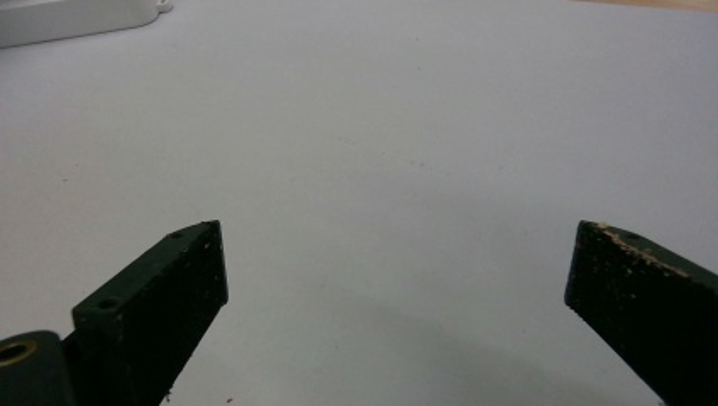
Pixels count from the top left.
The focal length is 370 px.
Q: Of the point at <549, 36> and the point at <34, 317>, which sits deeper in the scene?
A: the point at <549, 36>
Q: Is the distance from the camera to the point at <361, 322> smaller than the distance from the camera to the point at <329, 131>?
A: yes
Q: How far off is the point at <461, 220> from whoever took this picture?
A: approximately 169 mm
